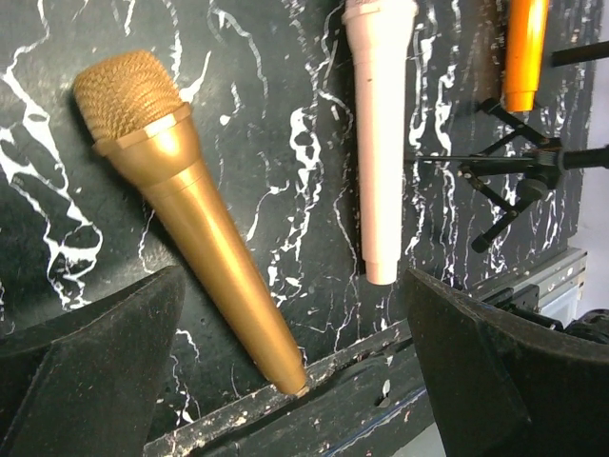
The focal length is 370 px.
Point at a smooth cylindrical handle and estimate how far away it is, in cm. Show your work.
Location: (523, 54)
Edge pixels: (506, 53), (541, 56)
Size in pixels = √((541 - 506)² + (56 - 53)²) = 35 px
Physical size ≈ 3.5 cm
Distance = focal length × physical size / size in pixels = 370 × 3.5 / 35 = 37.0 cm
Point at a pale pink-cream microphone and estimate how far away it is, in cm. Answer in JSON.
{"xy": [379, 24], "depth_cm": 24.4}
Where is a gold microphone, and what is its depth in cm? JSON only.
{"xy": [140, 124], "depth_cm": 16.0}
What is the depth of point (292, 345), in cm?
25.7
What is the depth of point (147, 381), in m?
0.114
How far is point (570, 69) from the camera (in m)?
0.511
